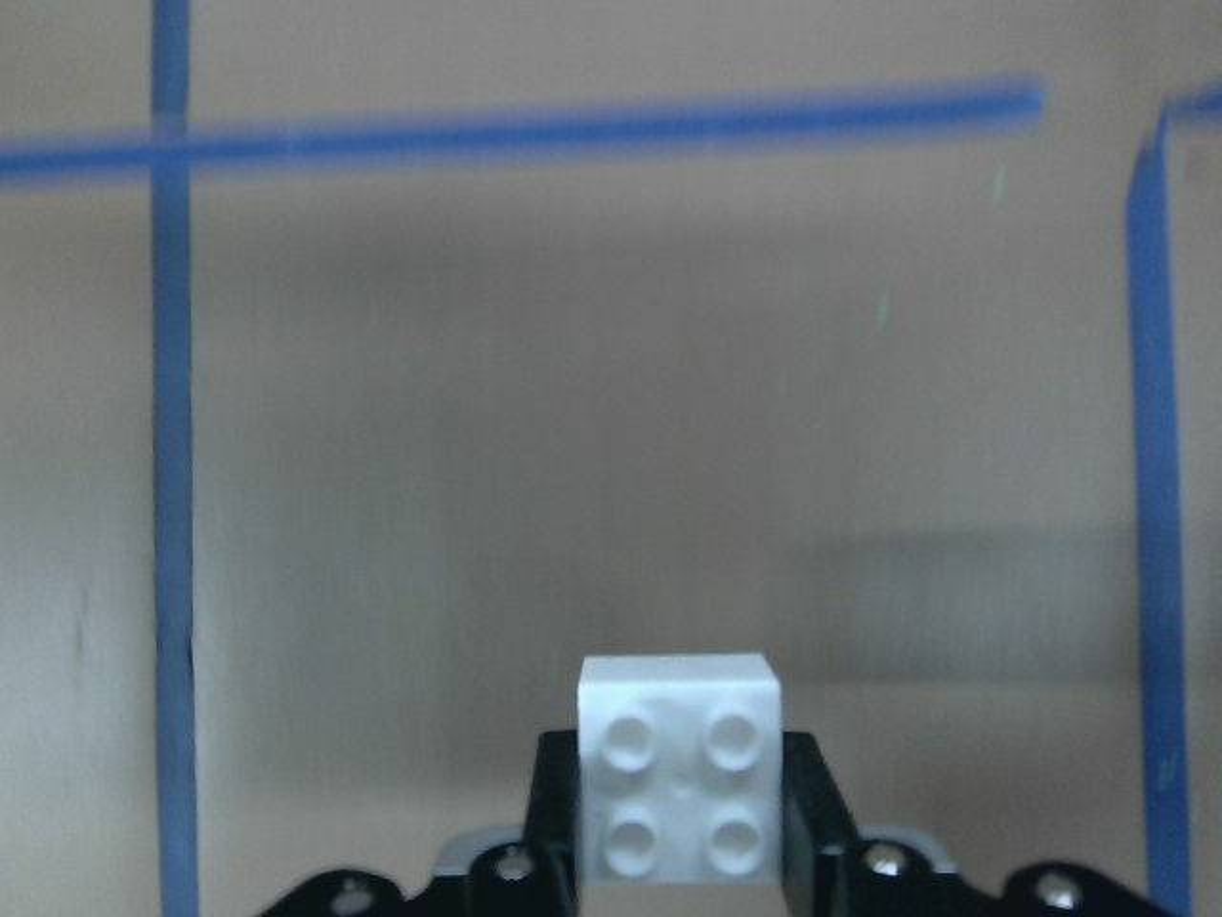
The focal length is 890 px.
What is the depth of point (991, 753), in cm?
21.0
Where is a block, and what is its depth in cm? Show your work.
Pixel: (676, 730)
Opposite edges: (581, 769), (779, 769)
Apparent span = 779 - 581 = 198 px
Actual span ≈ 3.1 cm
Distance from the camera = focal length · actual span / apparent span = 890 · 3.1 / 198 = 13.9 cm
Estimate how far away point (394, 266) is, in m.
0.222
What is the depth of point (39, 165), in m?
0.229
